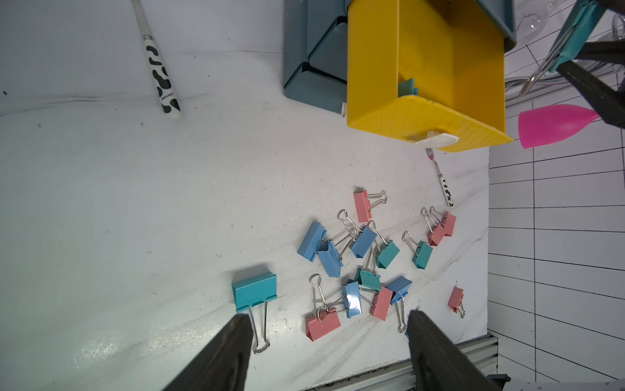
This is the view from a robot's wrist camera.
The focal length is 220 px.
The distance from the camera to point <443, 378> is 6.6 cm.
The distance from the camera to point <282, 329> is 30.9 cm.
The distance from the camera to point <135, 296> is 22.5 cm.
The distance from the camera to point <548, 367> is 58.2 cm.
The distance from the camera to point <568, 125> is 44.5 cm.
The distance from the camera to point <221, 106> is 28.0 cm.
